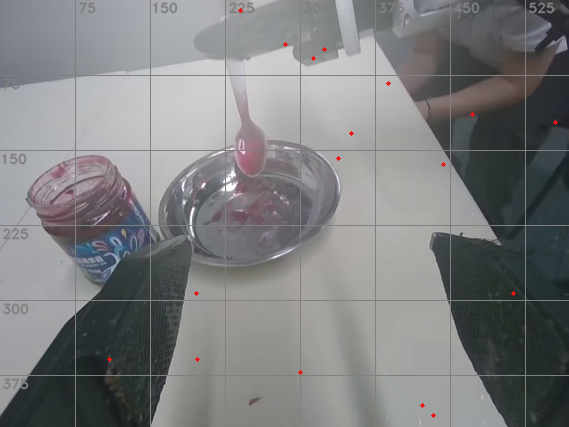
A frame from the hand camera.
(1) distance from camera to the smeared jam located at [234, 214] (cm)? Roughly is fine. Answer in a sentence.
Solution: It's about 28 cm away.
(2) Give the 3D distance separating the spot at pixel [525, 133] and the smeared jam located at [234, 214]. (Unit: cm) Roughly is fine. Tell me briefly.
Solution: approx 86 cm
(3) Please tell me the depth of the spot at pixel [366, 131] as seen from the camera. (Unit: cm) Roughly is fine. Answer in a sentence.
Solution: The camera is 35 cm from the spot at pixel [366, 131].
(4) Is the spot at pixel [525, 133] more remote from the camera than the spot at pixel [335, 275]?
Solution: yes
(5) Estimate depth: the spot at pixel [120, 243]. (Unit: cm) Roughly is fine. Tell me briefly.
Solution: Close to 22 cm.
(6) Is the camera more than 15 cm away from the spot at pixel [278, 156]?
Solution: yes
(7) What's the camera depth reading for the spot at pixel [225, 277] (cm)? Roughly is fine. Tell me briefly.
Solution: About 24 cm.
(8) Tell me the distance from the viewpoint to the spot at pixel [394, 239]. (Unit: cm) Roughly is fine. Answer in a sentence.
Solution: The camera is 25 cm from the spot at pixel [394, 239].
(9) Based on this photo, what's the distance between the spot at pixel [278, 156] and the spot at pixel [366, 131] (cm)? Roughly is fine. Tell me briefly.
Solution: Best guess: 10 cm.
